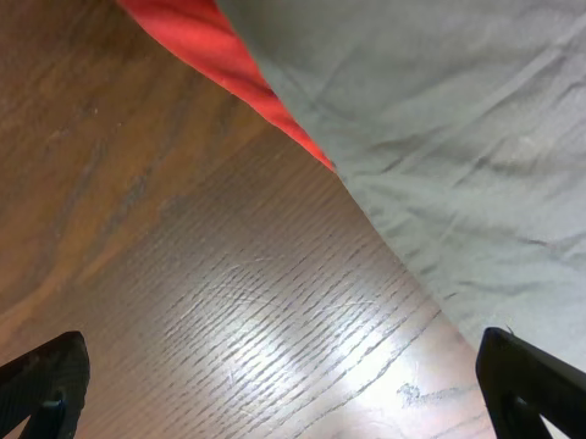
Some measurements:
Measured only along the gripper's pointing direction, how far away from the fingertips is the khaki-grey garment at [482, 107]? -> 127 mm ahead.
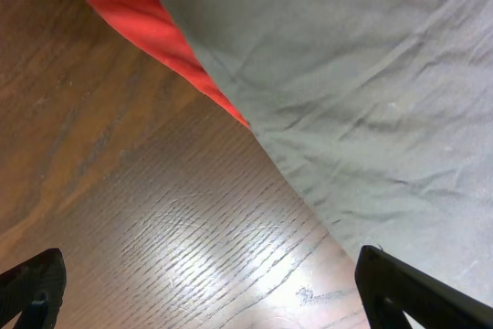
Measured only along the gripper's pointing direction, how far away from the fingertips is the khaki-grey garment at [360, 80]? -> 127 mm ahead.
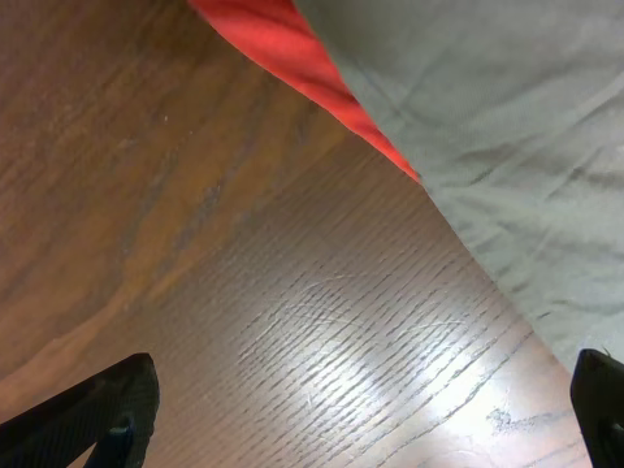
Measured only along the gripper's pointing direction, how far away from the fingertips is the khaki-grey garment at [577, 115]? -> 127 mm ahead.
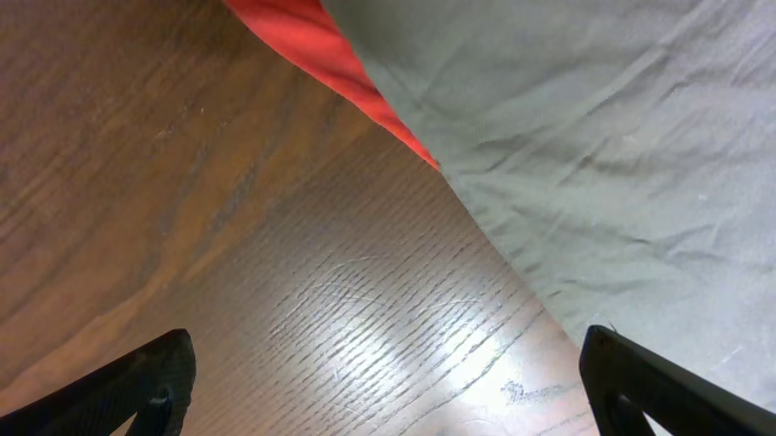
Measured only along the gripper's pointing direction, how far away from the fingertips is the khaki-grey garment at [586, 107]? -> 127 mm ahead.
